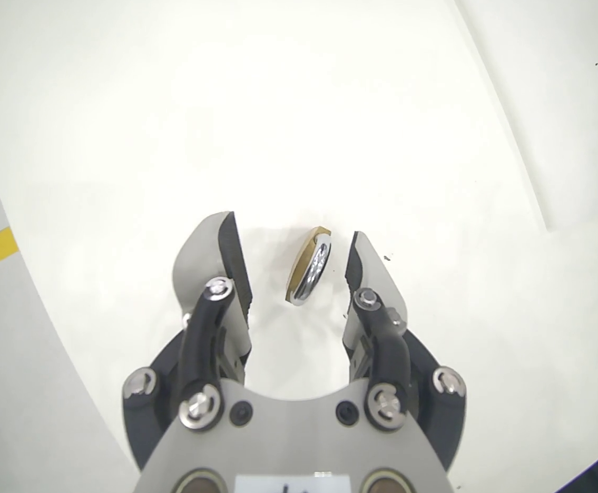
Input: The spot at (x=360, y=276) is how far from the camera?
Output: about 0.107 m
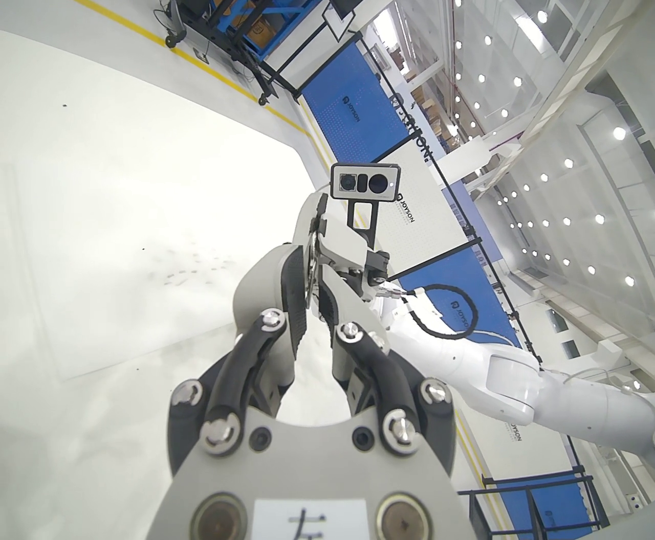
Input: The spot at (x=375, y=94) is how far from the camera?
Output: about 2.595 m
